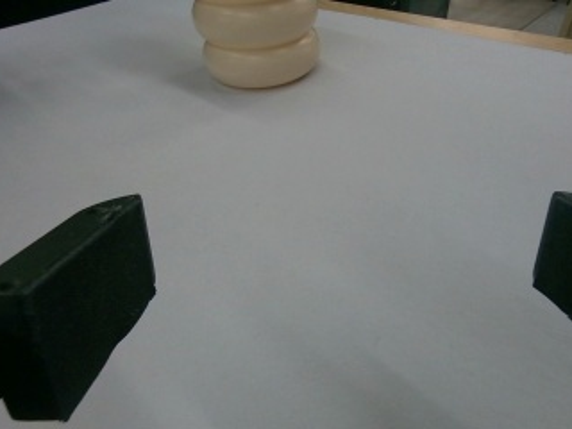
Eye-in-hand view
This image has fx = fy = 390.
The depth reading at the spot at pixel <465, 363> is 0.138 m.
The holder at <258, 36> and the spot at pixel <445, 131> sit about 0.156 m from each other.
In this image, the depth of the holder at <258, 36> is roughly 0.296 m.
